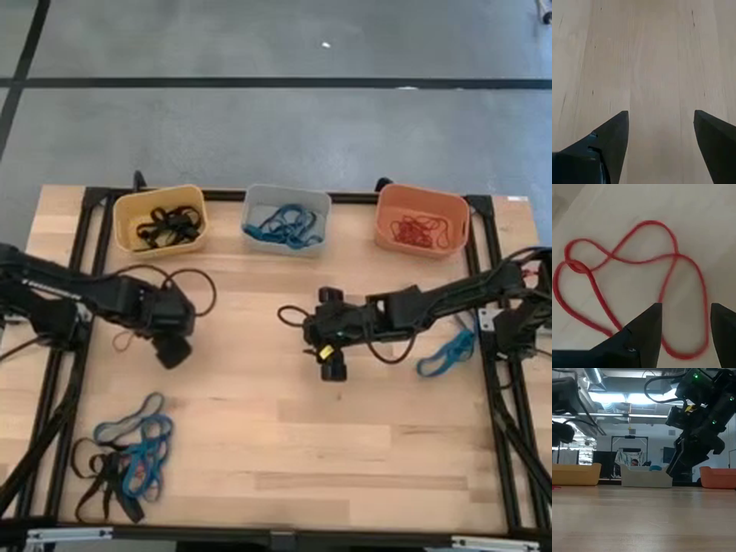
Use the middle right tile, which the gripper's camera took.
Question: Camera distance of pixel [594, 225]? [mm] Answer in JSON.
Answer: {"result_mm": 124}

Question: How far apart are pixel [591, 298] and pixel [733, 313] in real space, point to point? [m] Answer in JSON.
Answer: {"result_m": 0.088}

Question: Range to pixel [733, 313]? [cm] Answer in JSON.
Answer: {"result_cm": 8.8}

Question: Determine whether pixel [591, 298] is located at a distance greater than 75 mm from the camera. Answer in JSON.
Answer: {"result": true}

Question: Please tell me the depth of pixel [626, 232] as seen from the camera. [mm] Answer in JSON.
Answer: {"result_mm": 121}

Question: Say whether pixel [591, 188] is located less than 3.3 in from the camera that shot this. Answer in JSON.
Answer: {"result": false}

